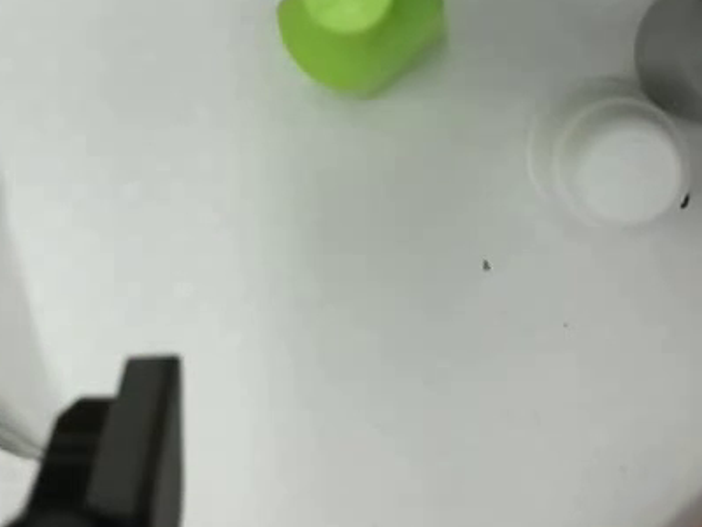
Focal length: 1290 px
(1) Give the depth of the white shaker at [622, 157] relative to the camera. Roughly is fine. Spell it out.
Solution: Thirty-four centimetres.
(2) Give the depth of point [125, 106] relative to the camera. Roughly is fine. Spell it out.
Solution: Forty-one centimetres.
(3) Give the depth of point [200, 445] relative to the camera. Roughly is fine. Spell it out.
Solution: Forty-three centimetres.
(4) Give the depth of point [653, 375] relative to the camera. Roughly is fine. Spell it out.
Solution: Forty-one centimetres.
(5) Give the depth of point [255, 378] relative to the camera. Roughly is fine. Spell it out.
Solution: Forty-two centimetres.
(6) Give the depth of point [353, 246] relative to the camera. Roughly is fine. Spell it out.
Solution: Forty-one centimetres.
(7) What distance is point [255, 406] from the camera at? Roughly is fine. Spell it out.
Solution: Forty-two centimetres.
